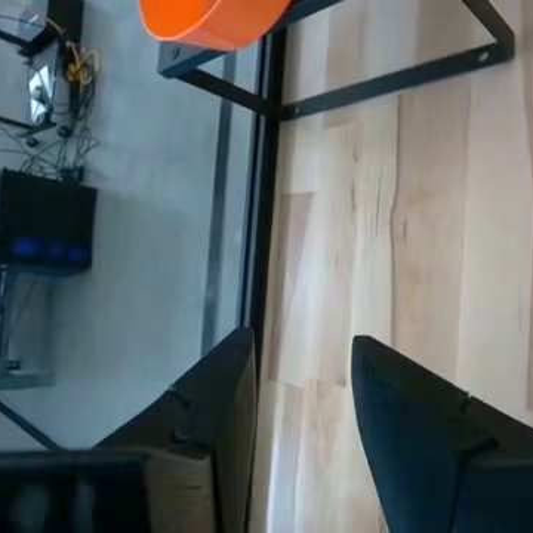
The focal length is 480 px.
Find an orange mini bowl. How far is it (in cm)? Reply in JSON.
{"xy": [219, 24], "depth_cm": 26.4}
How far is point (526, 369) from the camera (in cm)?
28.9
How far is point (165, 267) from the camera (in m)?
2.081
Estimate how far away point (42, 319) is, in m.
2.956
